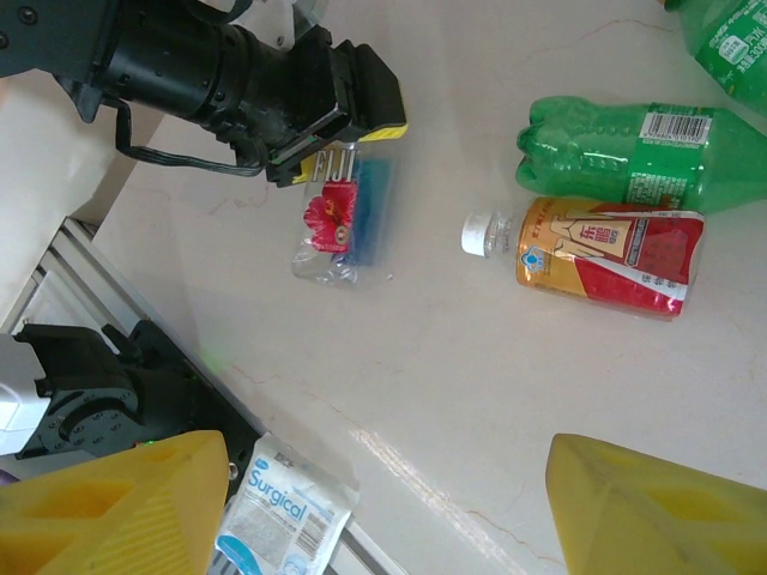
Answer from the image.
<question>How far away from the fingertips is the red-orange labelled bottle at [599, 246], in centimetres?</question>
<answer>Distance is 20.7 centimetres.</answer>
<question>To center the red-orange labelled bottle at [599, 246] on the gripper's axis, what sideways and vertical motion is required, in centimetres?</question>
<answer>It's 11.6 centimetres right and 2.2 centimetres down.</answer>
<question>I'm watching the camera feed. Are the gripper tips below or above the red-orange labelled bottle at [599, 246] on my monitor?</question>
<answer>In the photo, the gripper tips are below the red-orange labelled bottle at [599, 246].</answer>
